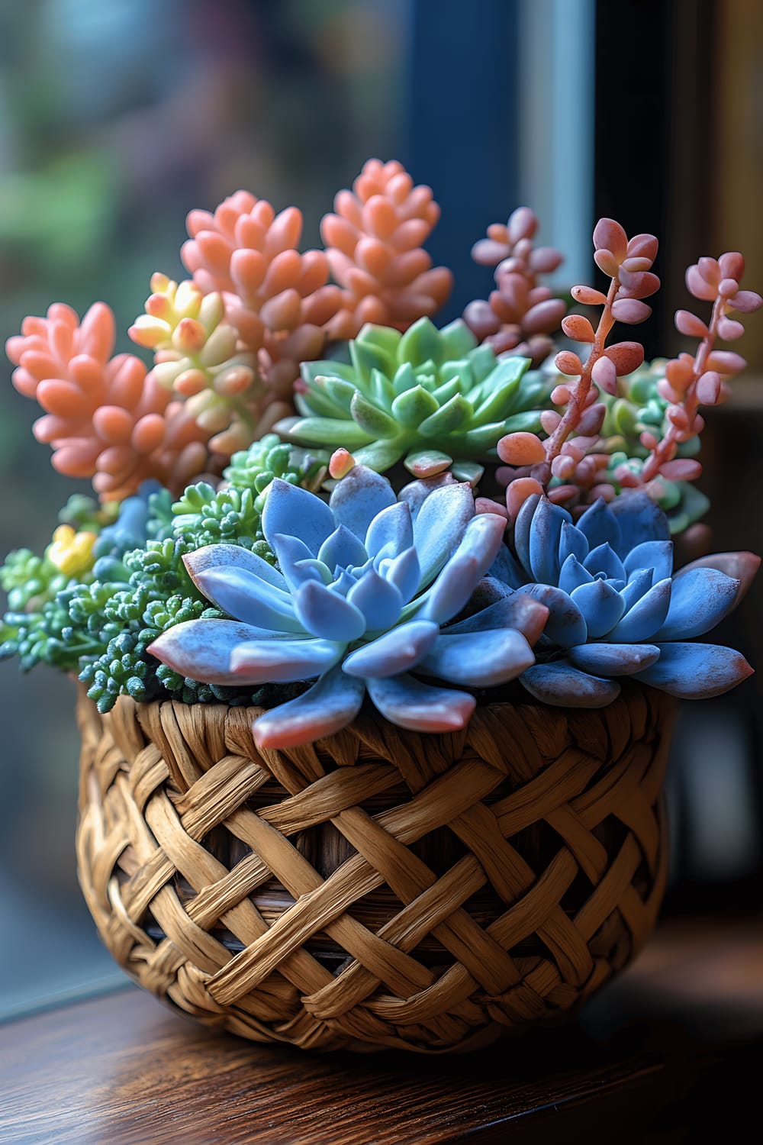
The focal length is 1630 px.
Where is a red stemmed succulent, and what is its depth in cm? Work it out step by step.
Location: (587, 372)
Opposite edges: (513, 514), (639, 235)
Size in pixels = √((639 - 513)² + (514 - 235)²) = 306 px
Actual size ≈ 8.6 cm
Depth = focal length × actual size / size in pixels = 1630 × 8.6 / 306 = 45.8 cm
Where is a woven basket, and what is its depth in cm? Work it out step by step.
Location: (375, 867)
Opposite edges: (82, 872), (664, 862)
Size in pixels = √((664 - 82)² + (872 - 862)²) = 582 px
Actual size ≈ 16.5 cm
Depth = focal length × actual size / size in pixels = 1630 × 16.5 / 582 = 46.2 cm
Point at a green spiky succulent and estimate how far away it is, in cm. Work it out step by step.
Location: (417, 401)
Opposite edges: (276, 426), (548, 394)
Size in pixels = √((548 - 276)² + (426 - 394)²) = 274 px
Actual size ≈ 8.4 cm
Depth = focal length × actual size / size in pixels = 1630 × 8.4 / 274 = 50.0 cm
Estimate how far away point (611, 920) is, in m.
0.486
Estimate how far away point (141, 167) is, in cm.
64.8
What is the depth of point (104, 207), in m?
0.642
